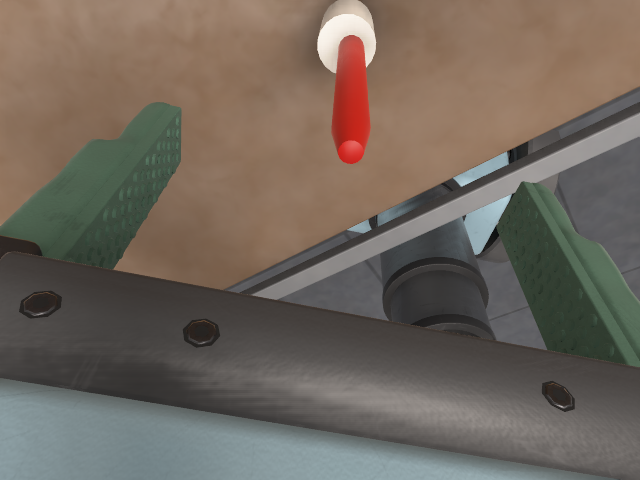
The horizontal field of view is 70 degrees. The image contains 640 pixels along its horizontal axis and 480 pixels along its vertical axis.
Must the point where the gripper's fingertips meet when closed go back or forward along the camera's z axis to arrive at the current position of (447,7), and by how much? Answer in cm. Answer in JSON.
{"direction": "forward", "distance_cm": 15.6}

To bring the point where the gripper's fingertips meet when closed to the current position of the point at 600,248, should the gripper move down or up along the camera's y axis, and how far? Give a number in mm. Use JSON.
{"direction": "down", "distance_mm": 25}

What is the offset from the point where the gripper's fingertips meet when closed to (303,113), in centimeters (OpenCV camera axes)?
(-2.3, -7.7, 20.7)

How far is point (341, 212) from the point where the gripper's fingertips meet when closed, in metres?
0.262

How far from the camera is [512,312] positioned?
1.591m

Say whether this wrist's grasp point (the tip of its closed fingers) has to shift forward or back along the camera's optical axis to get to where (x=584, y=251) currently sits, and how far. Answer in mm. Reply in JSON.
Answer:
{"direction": "back", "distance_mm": 31}

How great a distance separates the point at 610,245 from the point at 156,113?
5.165 feet

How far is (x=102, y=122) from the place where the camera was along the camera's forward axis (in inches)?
14.64

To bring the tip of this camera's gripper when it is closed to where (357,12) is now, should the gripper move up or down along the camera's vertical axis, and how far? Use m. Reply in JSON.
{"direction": "up", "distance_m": 0.115}

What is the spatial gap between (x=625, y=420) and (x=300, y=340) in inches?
1.83

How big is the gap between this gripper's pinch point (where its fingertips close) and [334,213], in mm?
263

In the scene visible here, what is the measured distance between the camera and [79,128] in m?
0.376

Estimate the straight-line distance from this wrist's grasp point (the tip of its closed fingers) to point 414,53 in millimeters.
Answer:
215

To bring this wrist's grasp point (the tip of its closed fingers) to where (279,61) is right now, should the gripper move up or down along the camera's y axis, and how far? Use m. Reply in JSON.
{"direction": "up", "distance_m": 0.109}

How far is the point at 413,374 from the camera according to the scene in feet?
0.203

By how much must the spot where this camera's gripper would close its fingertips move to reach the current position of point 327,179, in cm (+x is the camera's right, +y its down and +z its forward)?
(-0.3, -2.9, 24.2)

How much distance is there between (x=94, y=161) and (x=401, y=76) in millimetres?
276

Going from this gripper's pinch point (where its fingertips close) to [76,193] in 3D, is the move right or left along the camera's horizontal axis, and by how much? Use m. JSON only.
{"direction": "left", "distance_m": 0.061}

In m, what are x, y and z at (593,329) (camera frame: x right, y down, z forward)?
(0.062, 0.020, 0.103)

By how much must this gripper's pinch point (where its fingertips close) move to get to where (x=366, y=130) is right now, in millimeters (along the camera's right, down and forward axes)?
(8, -19, 25)
